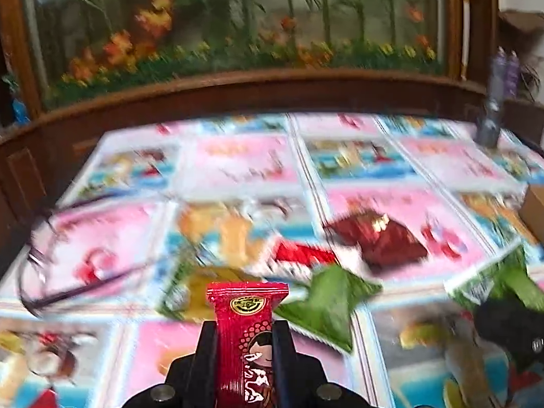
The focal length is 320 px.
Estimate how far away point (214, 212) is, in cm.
29.6
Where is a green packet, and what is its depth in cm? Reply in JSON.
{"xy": [320, 318], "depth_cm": 16.4}
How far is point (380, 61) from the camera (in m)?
1.073
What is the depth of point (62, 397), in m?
0.156
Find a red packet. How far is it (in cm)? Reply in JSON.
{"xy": [245, 400], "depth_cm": 10.3}
